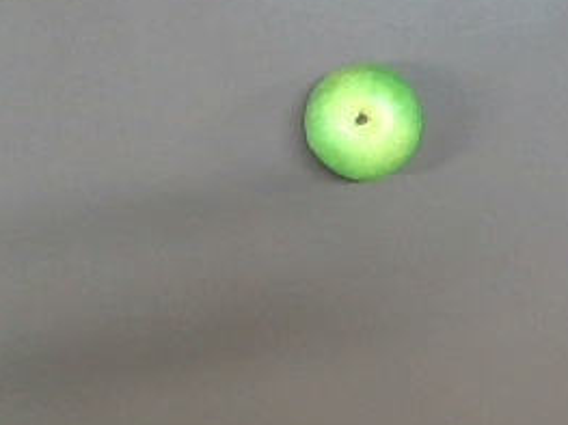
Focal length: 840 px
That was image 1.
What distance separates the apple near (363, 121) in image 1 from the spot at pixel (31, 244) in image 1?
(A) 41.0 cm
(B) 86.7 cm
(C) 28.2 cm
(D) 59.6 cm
(C)

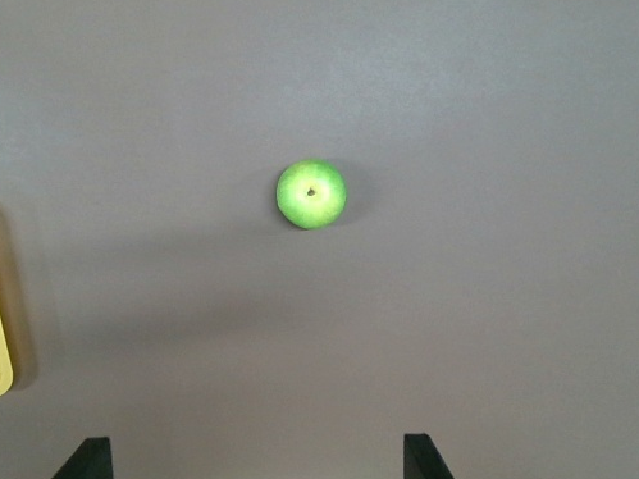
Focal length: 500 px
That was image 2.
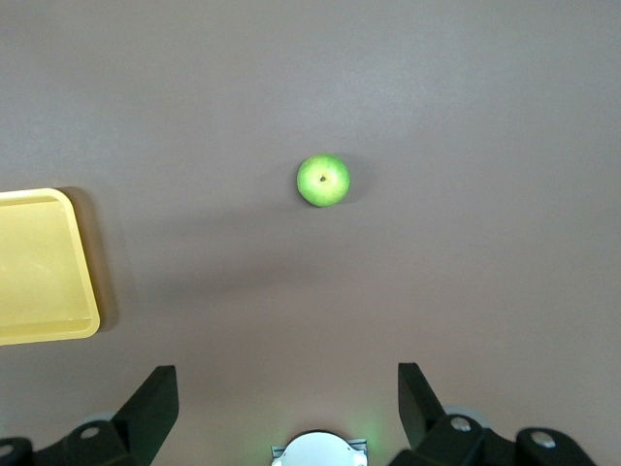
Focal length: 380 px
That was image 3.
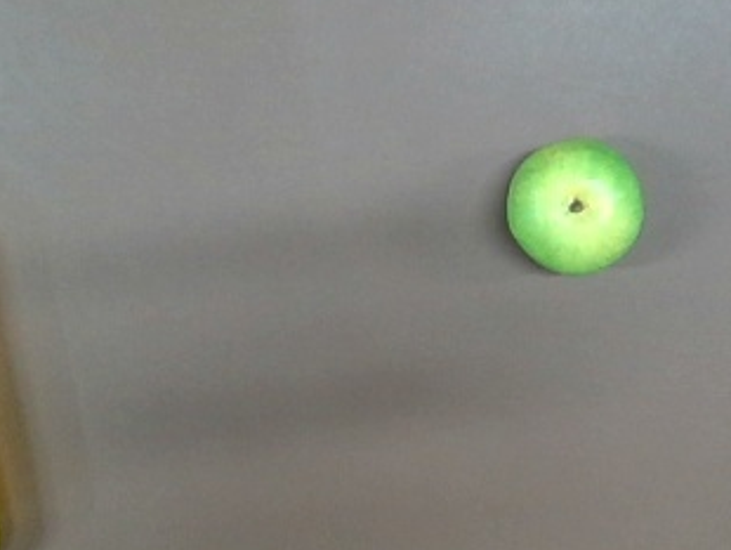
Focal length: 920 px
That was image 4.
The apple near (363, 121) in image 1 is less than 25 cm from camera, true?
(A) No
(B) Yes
(A)

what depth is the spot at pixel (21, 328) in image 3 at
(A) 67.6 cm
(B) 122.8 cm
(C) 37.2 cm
(A)

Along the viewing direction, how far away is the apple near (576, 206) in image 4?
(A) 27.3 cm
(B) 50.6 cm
(B)

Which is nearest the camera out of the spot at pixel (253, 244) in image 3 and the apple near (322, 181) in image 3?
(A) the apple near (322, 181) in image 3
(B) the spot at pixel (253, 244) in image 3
(A)

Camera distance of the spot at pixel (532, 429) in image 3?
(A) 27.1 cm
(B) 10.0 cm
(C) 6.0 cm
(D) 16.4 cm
(B)

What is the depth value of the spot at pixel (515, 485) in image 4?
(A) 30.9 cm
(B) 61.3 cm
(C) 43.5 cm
(B)

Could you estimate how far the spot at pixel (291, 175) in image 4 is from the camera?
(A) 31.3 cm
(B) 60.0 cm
(B)

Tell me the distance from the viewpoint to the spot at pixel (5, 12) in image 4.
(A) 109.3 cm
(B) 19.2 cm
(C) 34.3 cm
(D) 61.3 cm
(D)

